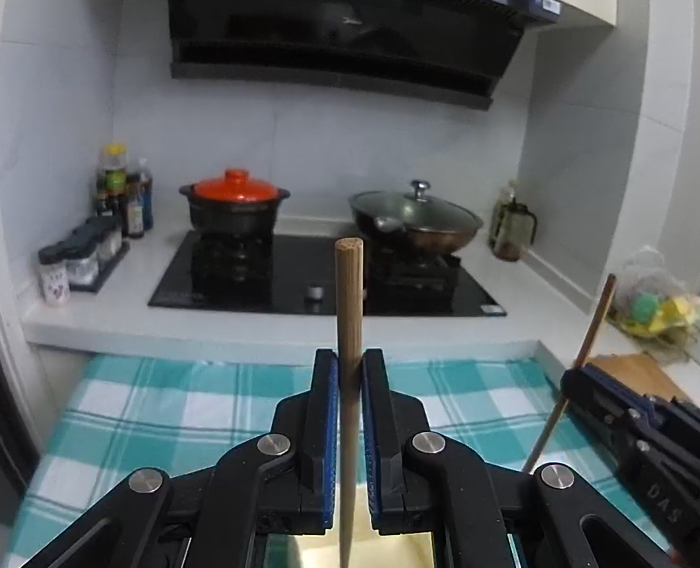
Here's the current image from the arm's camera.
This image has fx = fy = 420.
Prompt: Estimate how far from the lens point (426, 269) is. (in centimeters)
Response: 97 cm.

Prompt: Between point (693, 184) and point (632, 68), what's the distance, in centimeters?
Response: 32 cm.

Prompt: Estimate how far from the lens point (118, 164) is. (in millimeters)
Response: 948 mm.

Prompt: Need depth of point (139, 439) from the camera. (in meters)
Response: 0.51 m.

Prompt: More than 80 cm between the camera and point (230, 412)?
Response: No.

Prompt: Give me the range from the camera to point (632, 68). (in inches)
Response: 28 in.

